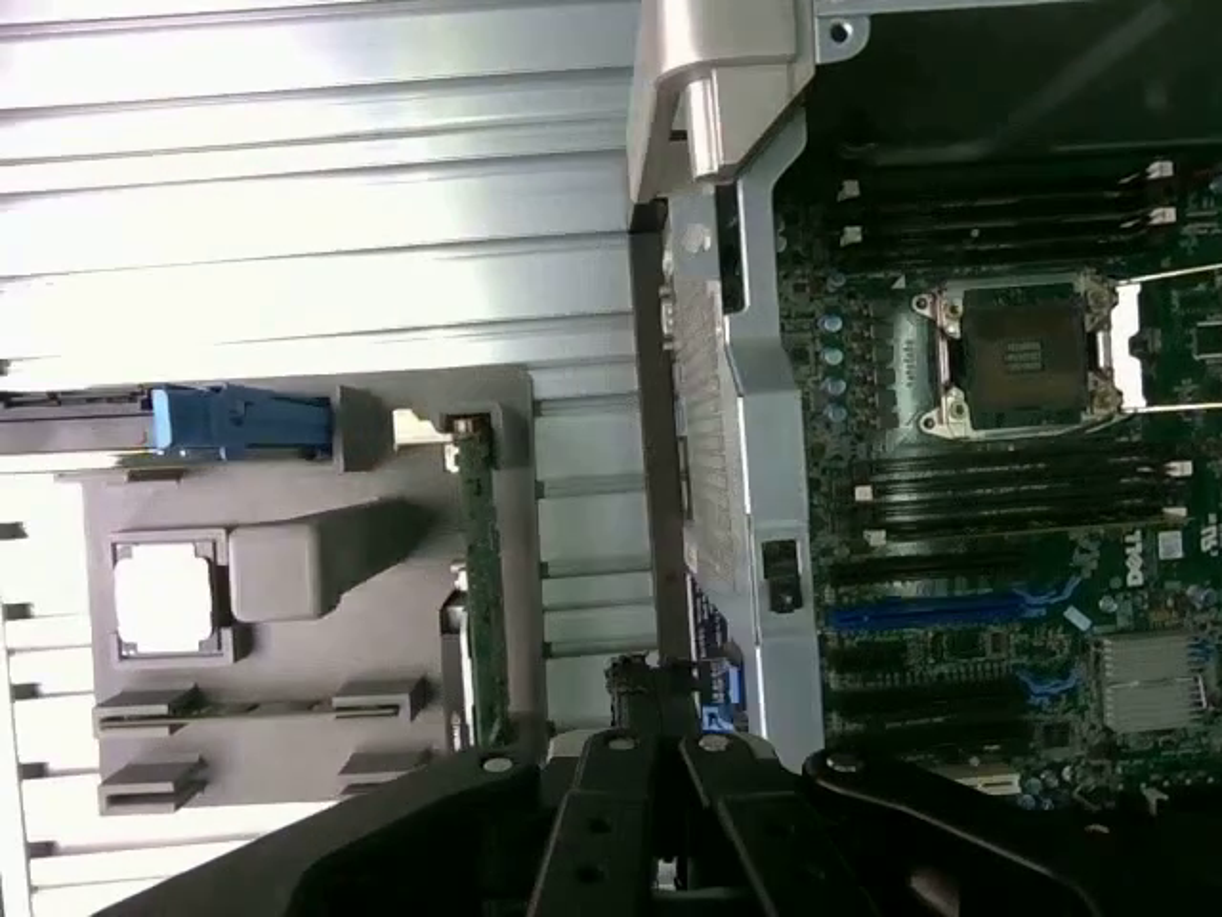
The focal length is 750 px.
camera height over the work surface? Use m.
0.367 m
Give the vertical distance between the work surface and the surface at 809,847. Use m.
0.288 m
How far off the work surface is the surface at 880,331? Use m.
0.017 m
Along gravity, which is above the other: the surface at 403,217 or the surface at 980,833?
the surface at 980,833
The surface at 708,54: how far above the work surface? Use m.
0.165 m
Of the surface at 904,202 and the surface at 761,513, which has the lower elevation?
the surface at 904,202
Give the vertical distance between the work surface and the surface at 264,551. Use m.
0.143 m
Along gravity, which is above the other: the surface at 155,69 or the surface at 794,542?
the surface at 794,542
